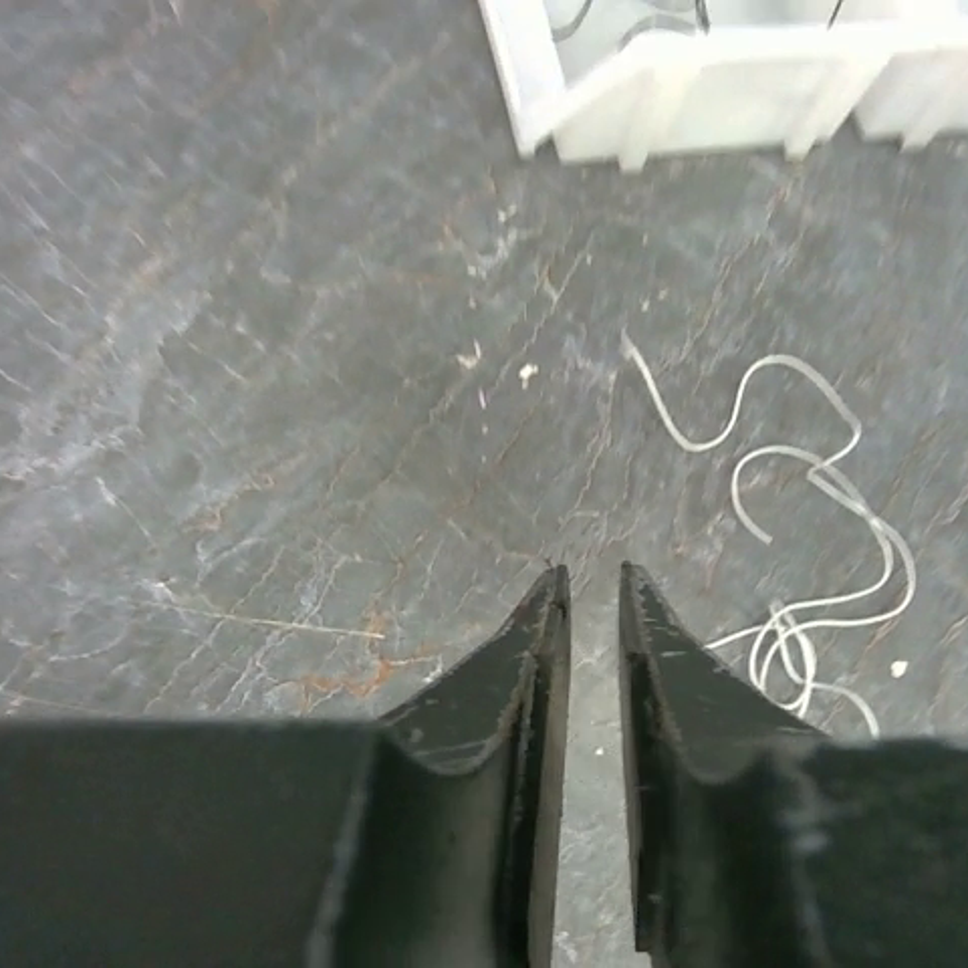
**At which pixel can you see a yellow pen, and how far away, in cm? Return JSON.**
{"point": null, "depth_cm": null}

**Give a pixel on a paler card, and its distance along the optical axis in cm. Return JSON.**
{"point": null, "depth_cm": null}

